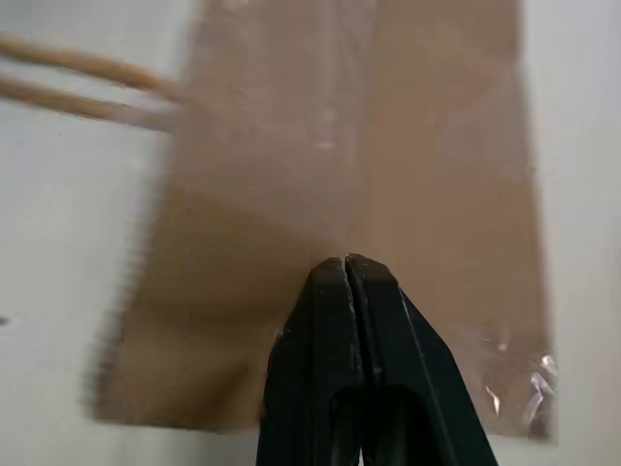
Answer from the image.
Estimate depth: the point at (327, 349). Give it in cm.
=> approximately 6.3 cm
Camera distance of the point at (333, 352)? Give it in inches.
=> approximately 2.4 in
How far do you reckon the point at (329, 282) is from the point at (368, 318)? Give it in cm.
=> approximately 1.2 cm
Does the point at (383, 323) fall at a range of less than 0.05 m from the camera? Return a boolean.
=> false
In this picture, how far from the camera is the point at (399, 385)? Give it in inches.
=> approximately 2.3 in
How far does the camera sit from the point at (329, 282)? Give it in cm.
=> approximately 7.6 cm
